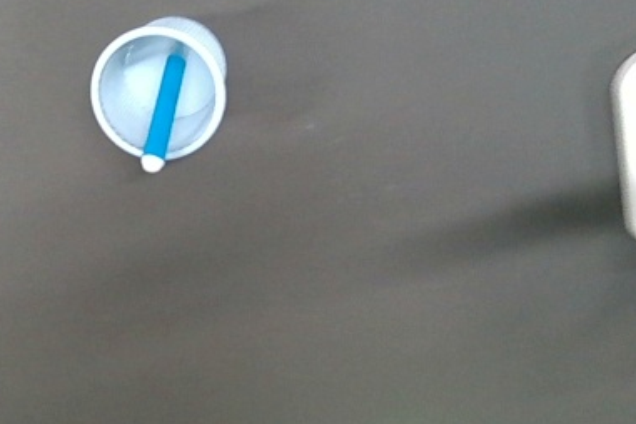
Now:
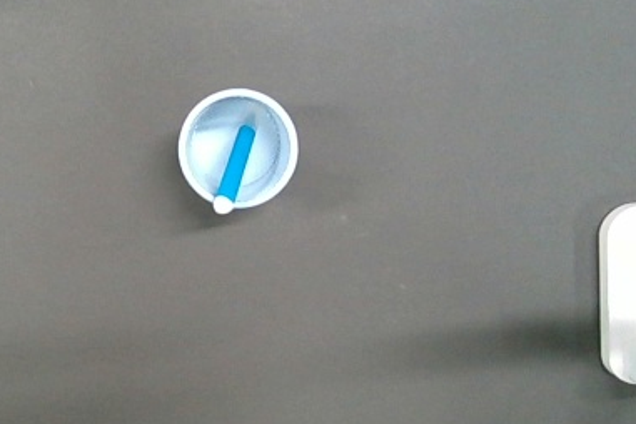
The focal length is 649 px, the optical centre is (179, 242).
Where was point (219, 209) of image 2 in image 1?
[149, 168]
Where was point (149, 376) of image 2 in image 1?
[145, 319]
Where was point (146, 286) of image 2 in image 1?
[118, 234]
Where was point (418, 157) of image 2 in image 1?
[383, 42]
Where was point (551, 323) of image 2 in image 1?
[566, 196]
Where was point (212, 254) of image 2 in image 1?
[178, 191]
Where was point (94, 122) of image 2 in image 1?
[19, 78]
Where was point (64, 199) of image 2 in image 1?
[13, 164]
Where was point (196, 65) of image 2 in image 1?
out of view
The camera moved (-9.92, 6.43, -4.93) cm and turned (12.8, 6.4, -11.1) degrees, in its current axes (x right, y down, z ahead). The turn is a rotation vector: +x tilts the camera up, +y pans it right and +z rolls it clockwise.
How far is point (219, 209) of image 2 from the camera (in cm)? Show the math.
In image 1: (149, 168)
Lens distortion: small
With the camera's turn undone = (149, 168) rotated by (-12.8, -6.4, 11.1) degrees = (77, 301)
Disparity in x = 77 - 219 = -142 px
Pixels from centre = 77 - 179 = -102 px
Depth = (focal length · move right - pixels from centre · move ahead) / disparity = (649 · (-9.92) - (-102) · (-4.93)) / (-142) = (-6438.08 - 502.86) / (-142) = -6940.94 / (-142) = 48.9 cm
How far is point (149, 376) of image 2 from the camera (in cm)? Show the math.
In image 1: (145, 319)
Lens distortion: small
With the camera's turn undone = (145, 319) rotated by (-12.8, -6.4, 11.1) degrees = (38, 458)
Disparity in x = 38 - 149 = -111 px
Pixels from centre = 38 - 179 = -141 px
Depth = (focal length · move right - pixels from centre · move ahead) / disparity = (649 · (-9.92) - (-141) · (-4.93)) / (-111) = (-6438.08 - 695.13) / (-111) = -7133.21 / (-111) = 64.3 cm
